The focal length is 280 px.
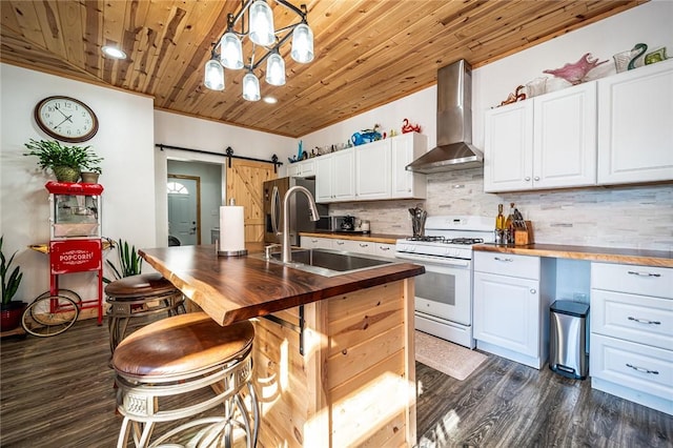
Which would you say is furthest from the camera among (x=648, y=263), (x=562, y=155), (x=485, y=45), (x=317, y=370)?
(x=485, y=45)

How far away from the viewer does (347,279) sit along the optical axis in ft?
3.54

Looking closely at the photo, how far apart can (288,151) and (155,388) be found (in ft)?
16.5

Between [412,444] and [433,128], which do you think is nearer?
[412,444]

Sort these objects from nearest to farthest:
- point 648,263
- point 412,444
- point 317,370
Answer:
point 317,370
point 412,444
point 648,263

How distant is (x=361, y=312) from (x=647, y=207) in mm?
2462

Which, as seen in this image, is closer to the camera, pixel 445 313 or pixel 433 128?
pixel 445 313

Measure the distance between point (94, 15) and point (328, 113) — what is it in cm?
277

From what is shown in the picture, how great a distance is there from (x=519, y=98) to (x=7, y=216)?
5170 mm

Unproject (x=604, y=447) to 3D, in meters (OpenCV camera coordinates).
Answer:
(1.36, 1.14, 1.42)

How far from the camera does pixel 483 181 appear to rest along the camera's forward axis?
2.91m

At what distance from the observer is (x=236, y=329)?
3.78 feet

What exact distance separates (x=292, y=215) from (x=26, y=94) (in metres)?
3.21

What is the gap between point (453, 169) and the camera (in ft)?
10.4

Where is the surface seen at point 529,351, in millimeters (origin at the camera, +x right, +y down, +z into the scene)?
(1491, 987, 2154)

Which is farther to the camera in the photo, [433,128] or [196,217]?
[196,217]

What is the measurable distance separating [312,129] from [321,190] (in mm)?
1328

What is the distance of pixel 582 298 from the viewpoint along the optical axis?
2.36 m

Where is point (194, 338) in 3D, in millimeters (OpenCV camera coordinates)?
(-549, 440, 1074)

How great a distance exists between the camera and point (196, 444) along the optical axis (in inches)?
55.9

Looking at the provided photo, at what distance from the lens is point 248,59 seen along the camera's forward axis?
9.51 feet

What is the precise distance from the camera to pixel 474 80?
3010mm

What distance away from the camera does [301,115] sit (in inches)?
172
